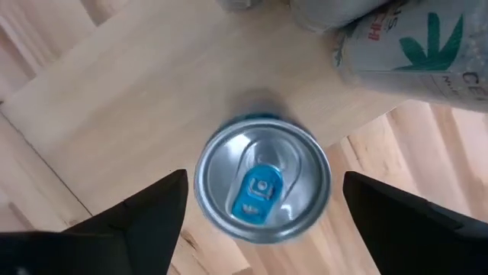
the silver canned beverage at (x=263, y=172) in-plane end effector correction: left: 0.2 in, up: 0.4 in
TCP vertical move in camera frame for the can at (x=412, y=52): up
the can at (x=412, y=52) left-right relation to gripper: right
